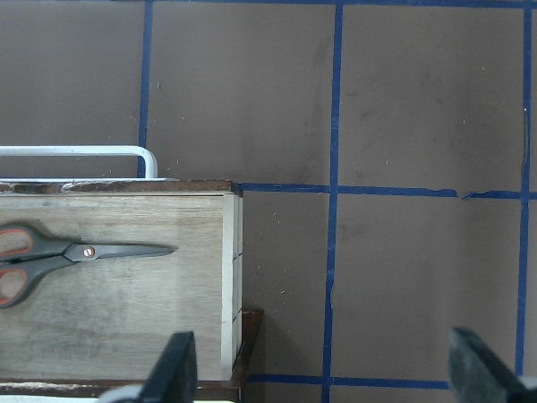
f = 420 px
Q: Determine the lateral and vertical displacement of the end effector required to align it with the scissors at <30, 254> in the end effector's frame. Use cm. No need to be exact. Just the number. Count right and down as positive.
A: -26, 3
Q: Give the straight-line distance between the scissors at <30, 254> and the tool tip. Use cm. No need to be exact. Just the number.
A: 35
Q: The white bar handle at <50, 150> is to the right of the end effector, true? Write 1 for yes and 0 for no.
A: 0
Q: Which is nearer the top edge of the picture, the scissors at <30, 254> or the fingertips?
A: the scissors at <30, 254>
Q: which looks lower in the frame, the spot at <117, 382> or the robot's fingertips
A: the spot at <117, 382>
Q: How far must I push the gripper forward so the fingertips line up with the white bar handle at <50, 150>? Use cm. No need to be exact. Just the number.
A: 22
